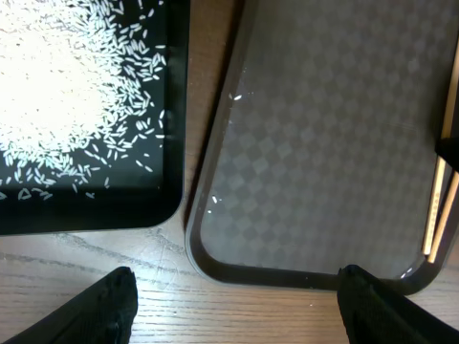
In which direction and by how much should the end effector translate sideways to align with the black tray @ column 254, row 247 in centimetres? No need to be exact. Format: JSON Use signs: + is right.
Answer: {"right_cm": 2}
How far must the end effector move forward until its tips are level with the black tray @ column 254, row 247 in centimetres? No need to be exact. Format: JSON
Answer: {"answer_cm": 15}
